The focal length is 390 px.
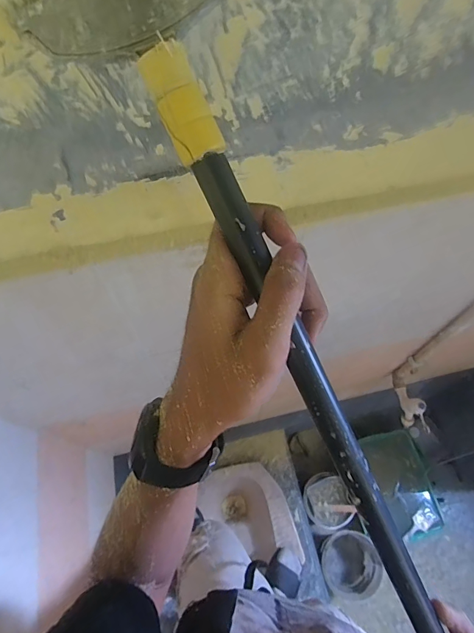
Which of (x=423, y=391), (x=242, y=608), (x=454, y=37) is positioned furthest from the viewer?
(x=423, y=391)

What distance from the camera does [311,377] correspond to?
8.88 inches

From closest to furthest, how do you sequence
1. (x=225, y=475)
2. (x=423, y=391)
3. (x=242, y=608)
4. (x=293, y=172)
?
(x=293, y=172), (x=242, y=608), (x=225, y=475), (x=423, y=391)

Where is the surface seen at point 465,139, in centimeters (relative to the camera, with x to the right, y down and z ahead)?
(19.4, -15.0, 33.3)

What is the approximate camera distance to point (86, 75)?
0.23 meters

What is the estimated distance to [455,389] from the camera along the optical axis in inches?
61.69

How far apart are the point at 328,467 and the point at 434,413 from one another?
0.51 m

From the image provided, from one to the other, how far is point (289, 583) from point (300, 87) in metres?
1.45

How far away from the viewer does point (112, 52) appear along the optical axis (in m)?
0.19

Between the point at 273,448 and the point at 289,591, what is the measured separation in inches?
17.46

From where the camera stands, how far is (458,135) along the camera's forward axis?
0.33 m

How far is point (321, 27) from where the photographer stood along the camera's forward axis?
0.753ft

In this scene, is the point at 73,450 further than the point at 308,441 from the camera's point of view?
No

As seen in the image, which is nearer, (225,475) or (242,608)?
(242,608)

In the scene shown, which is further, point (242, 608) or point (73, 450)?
point (73, 450)

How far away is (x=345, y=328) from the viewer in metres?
1.03

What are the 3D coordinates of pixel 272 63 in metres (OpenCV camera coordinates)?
(0.022, -0.156, 0.243)

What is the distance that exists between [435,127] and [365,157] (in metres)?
0.06

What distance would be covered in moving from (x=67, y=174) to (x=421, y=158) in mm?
292

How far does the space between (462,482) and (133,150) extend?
6.366 feet

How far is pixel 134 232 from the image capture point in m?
0.35

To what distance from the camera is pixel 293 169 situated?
32.7 cm

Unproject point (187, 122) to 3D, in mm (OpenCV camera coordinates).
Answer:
(-24, -92, 187)
